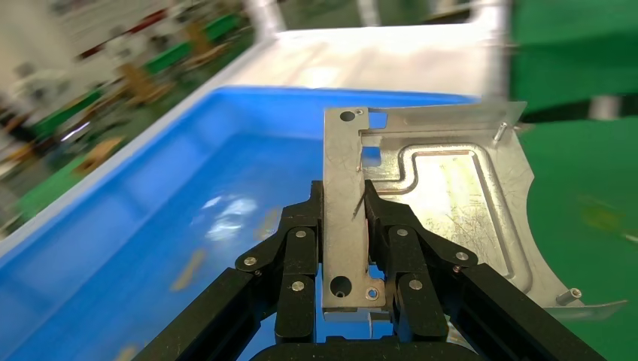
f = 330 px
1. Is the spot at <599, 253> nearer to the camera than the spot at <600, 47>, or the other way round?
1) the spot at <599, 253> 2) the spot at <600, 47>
1) the spot at <599, 253>
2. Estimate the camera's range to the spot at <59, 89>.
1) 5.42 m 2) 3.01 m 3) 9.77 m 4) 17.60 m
2) 3.01 m
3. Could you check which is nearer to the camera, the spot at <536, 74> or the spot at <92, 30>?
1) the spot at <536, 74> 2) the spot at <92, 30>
1) the spot at <536, 74>
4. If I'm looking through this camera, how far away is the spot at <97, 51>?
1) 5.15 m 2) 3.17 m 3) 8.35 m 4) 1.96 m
2) 3.17 m
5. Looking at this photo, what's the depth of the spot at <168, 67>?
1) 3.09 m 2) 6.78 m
1) 3.09 m
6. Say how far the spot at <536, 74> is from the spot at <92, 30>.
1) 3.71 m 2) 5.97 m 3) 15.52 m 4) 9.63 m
1) 3.71 m
